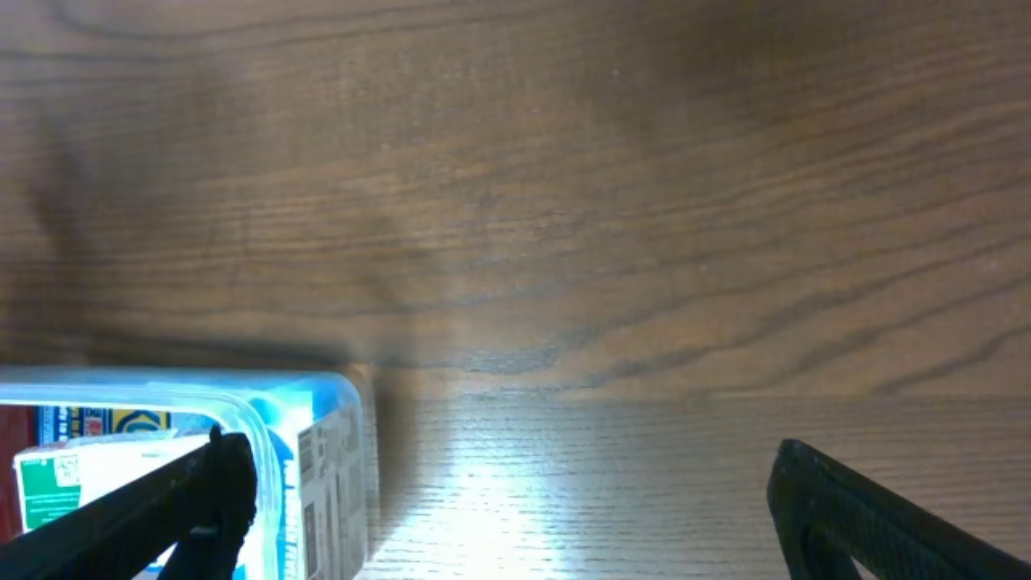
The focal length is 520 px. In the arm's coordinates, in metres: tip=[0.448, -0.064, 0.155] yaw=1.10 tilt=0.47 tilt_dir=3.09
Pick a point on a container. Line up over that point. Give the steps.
Container: at (266, 405)
Where the gripper would land: (579, 358)
Offset right in the picture: about -0.127 m
Offset up in the picture: about -0.015 m
Picture right, in the arm's axes = (cos(yaw), sin(yaw)) = (cos(1.10), sin(1.10)) = (0.454, 0.891)
Picture up, in the arm's axes = (-sin(yaw), cos(yaw)) = (-0.891, 0.454)
Move = offset right * picture right + offset up * picture up = -0.127 * (0.454, 0.891) + (-0.015) * (-0.891, 0.454) = (-0.044, -0.120) m
New position = tip + move = (0.448, -0.064) + (-0.044, -0.120) = (0.404, -0.184) m
Distance to move = sqrt((-0.044)^2 + (-0.120)^2) = 0.128 m
Lined up already (within 0.02 m)? 0.128 >= 0.02, so no
